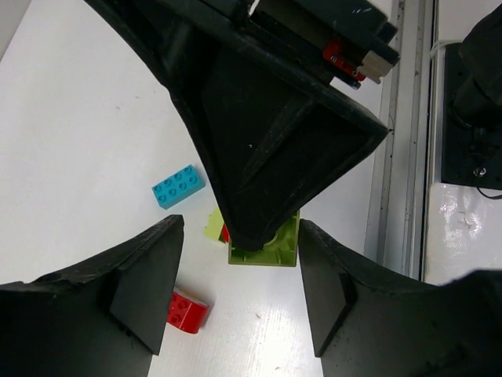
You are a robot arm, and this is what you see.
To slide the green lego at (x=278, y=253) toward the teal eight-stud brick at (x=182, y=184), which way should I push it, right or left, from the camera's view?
Left
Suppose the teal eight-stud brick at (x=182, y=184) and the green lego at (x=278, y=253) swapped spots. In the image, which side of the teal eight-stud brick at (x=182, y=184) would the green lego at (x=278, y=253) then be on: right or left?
Left
